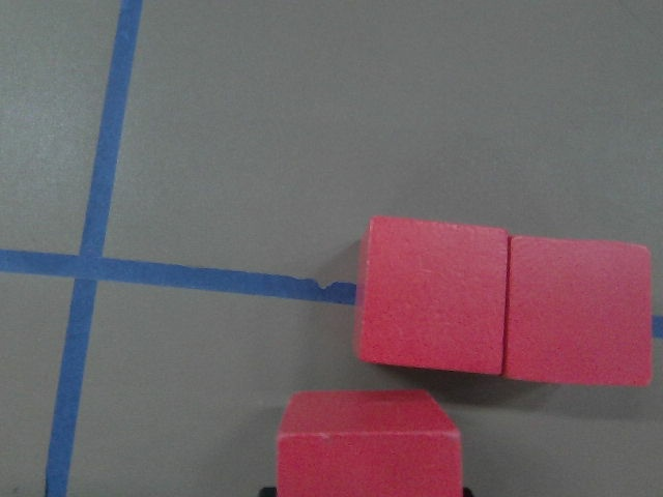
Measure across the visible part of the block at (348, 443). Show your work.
Real size: about 5.1 cm
Opposite edges: (278, 443), (460, 443)
Size in pixels = 460 - 278 = 182 px
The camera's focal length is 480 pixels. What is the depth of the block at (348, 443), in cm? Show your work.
Depth = focal length * real size / size in pixels = 480 * 5.1 / 182 = 13.5 cm
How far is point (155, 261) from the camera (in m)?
0.212
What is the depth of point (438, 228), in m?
0.167
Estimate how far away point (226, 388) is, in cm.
20.7
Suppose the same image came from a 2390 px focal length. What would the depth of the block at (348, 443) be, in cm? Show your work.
Depth = focal length * real size / size in pixels = 2390 * 5.1 / 182 = 67.0 cm
